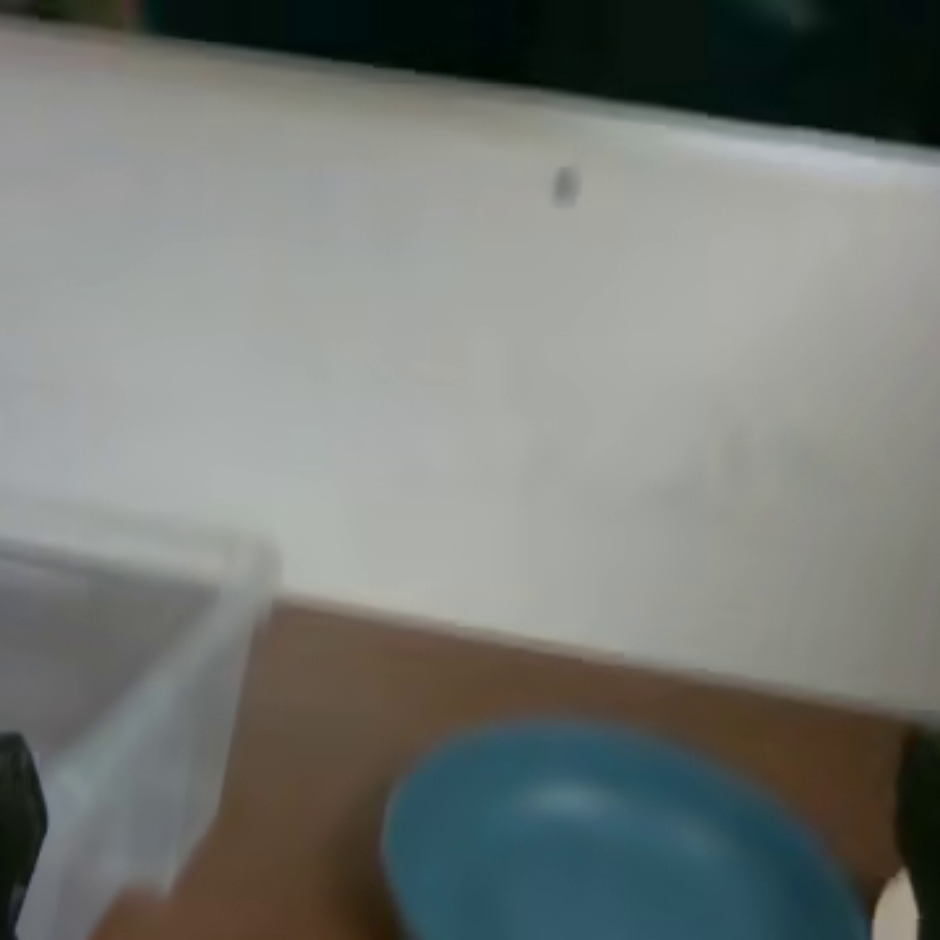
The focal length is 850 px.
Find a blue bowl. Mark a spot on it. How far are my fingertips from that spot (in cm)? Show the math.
Where the fingertips would meet: pixel (447, 777), depth ≈ 9.5 cm
Blue bowl: pixel (570, 834), depth ≈ 42.7 cm
Ahead = object depth − fingertip depth = 42.7 − 9.5 = 33.2 cm
Right of the fingertips ≈ 6.1 cm
Down from the fingertips ≈ 15.1 cm
Total distance = √(ahead² + right² + down²) = √(33.2² + 6.1² + 15.1²) = 37.0 cm
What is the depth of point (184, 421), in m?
0.63
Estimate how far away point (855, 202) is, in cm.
53.9
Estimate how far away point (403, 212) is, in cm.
57.4
